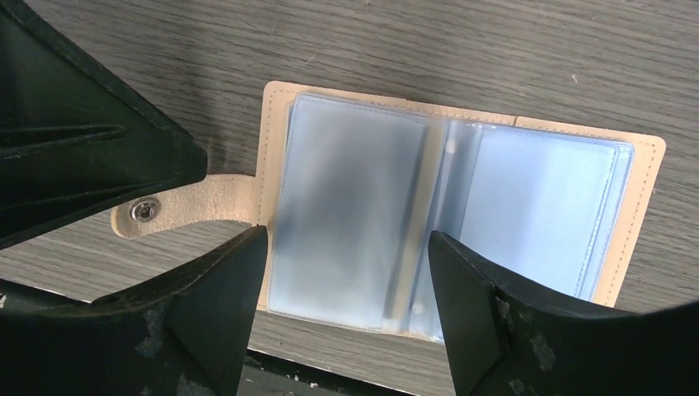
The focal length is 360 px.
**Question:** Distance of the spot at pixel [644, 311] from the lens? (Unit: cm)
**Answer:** Approx. 15 cm.

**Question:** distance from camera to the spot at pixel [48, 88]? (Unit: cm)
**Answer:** Approx. 9 cm.

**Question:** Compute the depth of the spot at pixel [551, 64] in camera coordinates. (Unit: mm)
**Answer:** Approx. 137 mm.

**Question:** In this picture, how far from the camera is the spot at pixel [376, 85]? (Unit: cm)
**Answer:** Approx. 14 cm.

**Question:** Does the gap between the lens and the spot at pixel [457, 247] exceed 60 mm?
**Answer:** Yes.

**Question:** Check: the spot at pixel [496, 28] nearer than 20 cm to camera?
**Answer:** Yes.

